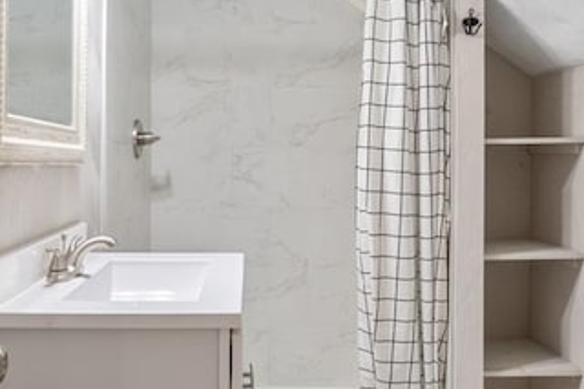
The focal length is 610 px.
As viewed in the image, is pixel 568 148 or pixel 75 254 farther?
pixel 568 148

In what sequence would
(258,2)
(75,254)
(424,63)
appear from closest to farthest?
(75,254) → (424,63) → (258,2)

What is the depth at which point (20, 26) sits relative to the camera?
4.22 feet

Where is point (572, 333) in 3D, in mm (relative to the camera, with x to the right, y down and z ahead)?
(1004, 493, 2333)

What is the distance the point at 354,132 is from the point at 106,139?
1256 millimetres

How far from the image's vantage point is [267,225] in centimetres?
289

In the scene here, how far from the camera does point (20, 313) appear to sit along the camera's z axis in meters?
1.08

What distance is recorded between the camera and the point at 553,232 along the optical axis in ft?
8.15

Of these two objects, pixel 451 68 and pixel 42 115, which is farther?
pixel 451 68

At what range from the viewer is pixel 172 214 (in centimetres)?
285

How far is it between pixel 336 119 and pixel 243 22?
2.07ft

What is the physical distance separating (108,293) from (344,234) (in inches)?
59.9

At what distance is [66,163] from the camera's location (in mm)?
1567

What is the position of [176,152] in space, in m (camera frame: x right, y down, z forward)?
(-0.55, -0.20, 2.83)

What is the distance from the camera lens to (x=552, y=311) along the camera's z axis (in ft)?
8.18

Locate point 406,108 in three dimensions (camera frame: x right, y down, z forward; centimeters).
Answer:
(38, -29, 208)

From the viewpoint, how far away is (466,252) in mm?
2099

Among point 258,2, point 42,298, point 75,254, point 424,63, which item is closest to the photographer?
point 42,298

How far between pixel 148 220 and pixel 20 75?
157 centimetres

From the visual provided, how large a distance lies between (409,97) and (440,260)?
560mm

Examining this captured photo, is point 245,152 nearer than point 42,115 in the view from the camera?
No

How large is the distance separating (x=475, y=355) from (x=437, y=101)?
852 mm

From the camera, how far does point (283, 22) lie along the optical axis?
2815 millimetres
